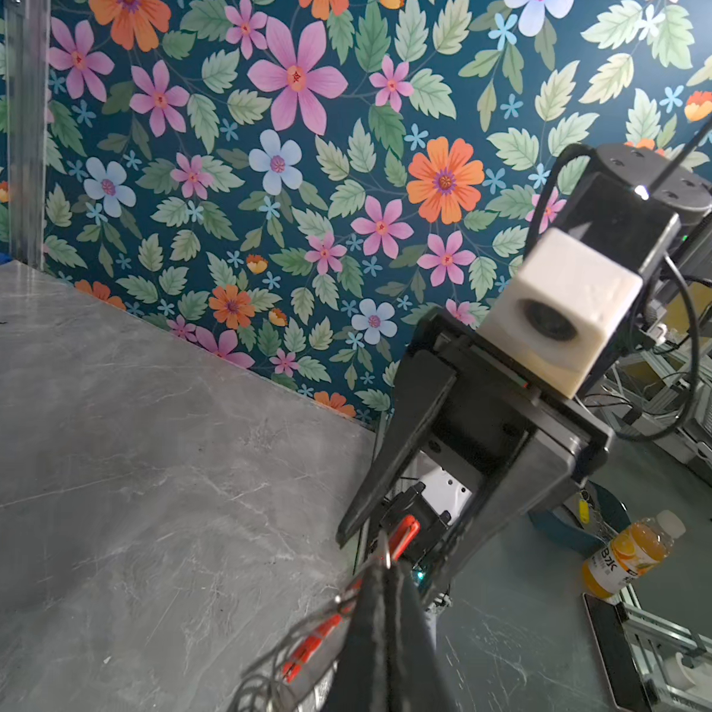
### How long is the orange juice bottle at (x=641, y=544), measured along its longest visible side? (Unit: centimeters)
20.0 centimeters

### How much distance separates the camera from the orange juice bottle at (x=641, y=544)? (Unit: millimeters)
682 millimeters

